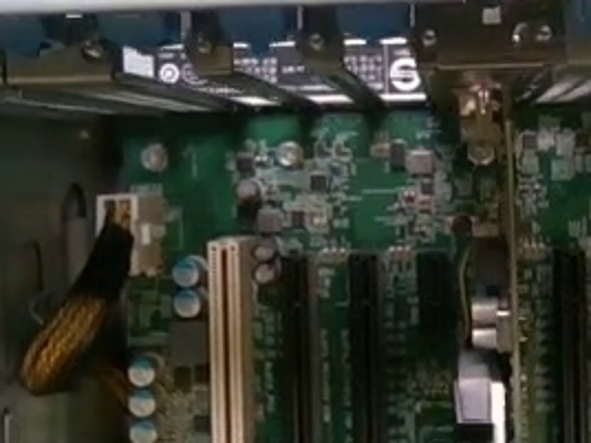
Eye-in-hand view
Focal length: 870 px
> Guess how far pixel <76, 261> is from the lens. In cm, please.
27
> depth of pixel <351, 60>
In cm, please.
16
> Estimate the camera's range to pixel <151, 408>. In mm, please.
274
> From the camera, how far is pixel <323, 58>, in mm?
159
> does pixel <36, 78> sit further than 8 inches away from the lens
no
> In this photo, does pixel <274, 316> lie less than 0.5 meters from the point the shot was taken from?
yes
